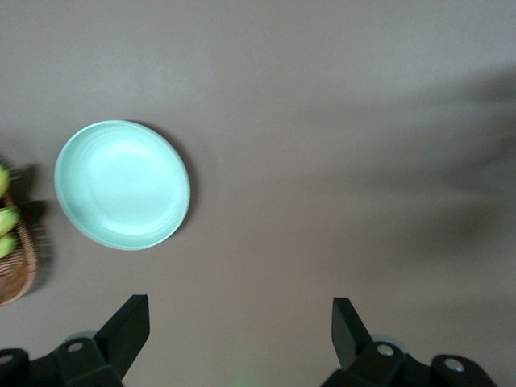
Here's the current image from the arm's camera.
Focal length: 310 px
How far ahead, along the approach direction, is the plate @ (122, 185) from the gripper fingers? Use millimeters.
Answer:
About 325 mm
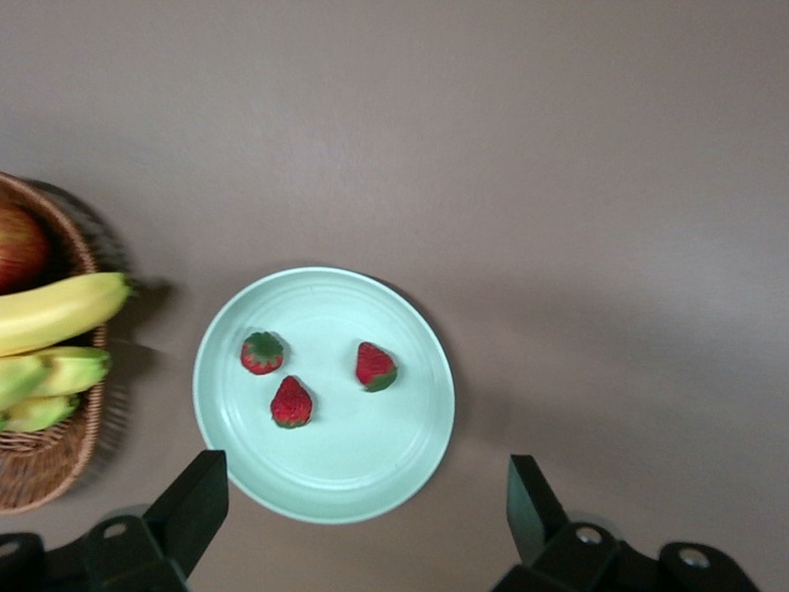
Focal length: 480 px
How far ahead, along the approach direction, is the plate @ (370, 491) from the gripper fingers? Use millimeters.
Answer:
About 199 mm
